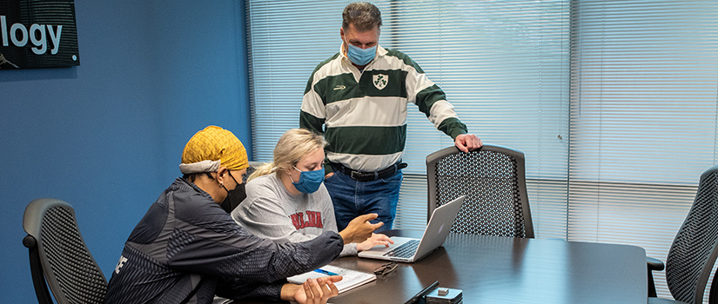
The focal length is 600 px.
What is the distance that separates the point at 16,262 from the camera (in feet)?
8.92

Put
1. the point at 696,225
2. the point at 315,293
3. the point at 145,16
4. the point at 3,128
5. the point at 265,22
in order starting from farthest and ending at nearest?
the point at 265,22 > the point at 145,16 > the point at 3,128 > the point at 696,225 > the point at 315,293

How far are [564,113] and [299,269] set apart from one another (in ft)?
7.89

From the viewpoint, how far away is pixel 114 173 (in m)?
3.23

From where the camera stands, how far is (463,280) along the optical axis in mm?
1891

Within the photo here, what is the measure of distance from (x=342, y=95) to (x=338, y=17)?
3.83ft

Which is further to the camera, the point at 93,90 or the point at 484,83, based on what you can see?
the point at 484,83

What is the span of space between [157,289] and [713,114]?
308cm

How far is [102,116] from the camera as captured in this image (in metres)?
3.13

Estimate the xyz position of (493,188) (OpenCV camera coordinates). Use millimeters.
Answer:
(604, 166, 2676)

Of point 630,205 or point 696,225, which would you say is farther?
point 630,205

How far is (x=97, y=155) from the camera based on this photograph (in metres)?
3.12

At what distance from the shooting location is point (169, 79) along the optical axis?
142 inches

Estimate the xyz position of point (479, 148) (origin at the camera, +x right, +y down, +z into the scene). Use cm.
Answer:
(55, -1, 270)

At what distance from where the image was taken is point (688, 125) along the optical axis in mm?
3373

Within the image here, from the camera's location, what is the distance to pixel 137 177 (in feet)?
11.2

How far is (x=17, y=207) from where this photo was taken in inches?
106

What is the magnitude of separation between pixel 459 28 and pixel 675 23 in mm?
1212

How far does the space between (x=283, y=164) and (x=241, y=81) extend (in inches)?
84.6

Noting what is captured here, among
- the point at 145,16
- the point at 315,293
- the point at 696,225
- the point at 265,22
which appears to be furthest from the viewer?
the point at 265,22

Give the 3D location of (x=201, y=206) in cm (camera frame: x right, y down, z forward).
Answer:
(-44, 15, 168)

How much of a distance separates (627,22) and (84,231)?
10.4ft
